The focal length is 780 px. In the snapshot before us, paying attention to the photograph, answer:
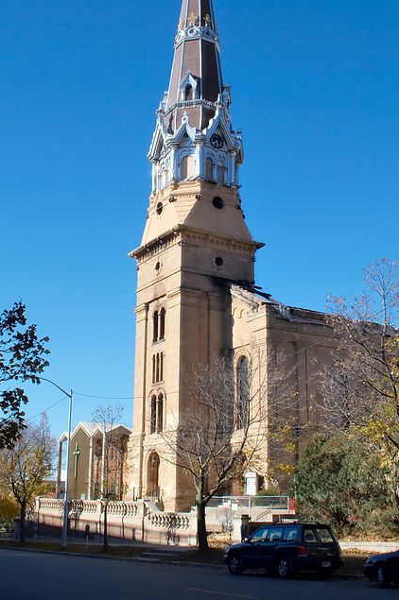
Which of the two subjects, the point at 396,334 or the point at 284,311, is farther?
the point at 284,311

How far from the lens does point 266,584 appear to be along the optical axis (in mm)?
19787

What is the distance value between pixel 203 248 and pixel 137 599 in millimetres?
40152

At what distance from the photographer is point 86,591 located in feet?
57.9

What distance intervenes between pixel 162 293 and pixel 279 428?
639 inches

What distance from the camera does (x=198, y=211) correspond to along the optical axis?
56.1m

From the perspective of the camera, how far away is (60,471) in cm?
7705

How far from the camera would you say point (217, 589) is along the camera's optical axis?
18.1 meters

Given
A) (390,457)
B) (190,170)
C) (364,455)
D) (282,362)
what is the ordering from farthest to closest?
(190,170) > (282,362) > (364,455) > (390,457)

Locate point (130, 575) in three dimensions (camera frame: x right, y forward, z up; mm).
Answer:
(-1962, 22394, -7766)

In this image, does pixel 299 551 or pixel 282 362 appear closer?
pixel 299 551

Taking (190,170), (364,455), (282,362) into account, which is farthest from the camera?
(190,170)

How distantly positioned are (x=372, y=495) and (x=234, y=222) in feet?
97.9

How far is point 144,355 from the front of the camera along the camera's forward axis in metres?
56.6

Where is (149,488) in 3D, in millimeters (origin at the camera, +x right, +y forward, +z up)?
(-3338, 52972, -12598)

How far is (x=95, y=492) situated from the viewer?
196ft

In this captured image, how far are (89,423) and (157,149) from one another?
25447 mm

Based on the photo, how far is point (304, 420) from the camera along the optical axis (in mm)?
48519

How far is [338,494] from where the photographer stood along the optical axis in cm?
3287

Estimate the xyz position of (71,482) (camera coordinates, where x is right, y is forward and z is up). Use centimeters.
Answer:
(-1191, 7319, -1691)

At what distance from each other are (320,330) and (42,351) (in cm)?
4135

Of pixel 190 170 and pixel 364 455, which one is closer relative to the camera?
pixel 364 455

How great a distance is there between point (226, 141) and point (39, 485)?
28845 mm
